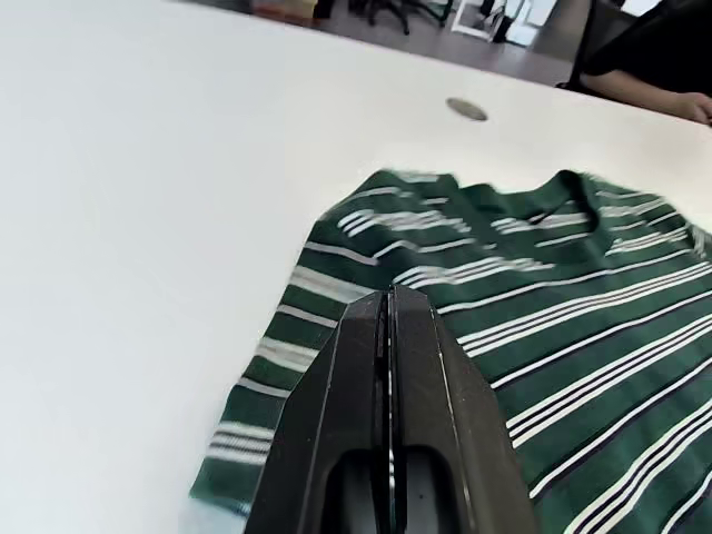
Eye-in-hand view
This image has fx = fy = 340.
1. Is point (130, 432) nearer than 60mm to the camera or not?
No.
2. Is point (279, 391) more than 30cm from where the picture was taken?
No.
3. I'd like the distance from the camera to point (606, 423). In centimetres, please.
About 18.6cm.
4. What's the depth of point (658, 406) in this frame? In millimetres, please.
About 202mm.
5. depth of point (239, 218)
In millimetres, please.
About 214mm.
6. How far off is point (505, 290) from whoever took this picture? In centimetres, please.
About 22.5cm.
